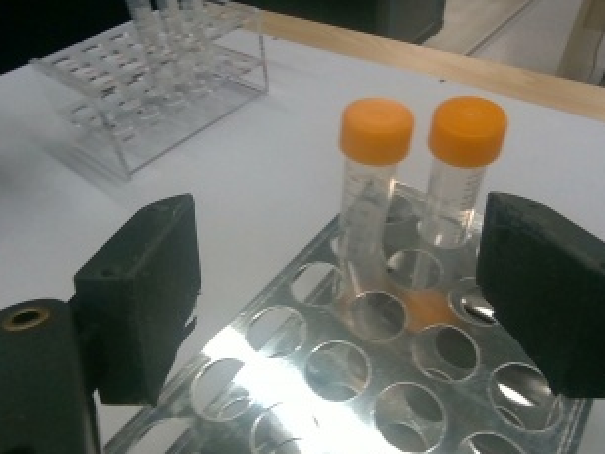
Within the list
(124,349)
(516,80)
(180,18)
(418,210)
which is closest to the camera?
(124,349)

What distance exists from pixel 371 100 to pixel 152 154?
24.7cm

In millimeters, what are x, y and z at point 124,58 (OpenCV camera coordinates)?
(-127, -120, 308)

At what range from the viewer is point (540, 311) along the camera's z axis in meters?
0.085

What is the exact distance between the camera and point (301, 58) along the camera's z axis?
0.443 metres

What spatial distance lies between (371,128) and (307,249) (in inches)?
2.29

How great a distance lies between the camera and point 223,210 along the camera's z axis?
0.290 meters

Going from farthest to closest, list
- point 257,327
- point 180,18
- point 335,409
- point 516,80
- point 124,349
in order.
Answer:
1. point 516,80
2. point 180,18
3. point 257,327
4. point 335,409
5. point 124,349

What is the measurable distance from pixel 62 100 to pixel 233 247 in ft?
0.626

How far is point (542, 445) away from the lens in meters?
0.109

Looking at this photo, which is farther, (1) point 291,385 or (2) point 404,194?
(2) point 404,194

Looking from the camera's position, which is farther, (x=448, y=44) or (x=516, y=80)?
(x=448, y=44)

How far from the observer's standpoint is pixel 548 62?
1846 mm

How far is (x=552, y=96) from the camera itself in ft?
1.307

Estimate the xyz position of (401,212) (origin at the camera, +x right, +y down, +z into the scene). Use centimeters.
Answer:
(3.9, -0.6, 17.2)

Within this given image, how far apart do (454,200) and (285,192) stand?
17.1 centimetres

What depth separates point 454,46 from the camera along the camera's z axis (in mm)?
2006

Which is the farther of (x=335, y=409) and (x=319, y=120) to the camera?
(x=319, y=120)

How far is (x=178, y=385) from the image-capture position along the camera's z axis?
12.8 cm

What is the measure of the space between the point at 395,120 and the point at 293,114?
0.845 ft

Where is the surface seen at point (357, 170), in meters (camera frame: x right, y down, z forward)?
(0.016, -0.017, 0.129)

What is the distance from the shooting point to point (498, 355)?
0.126 metres

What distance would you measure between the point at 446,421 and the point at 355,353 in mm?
31
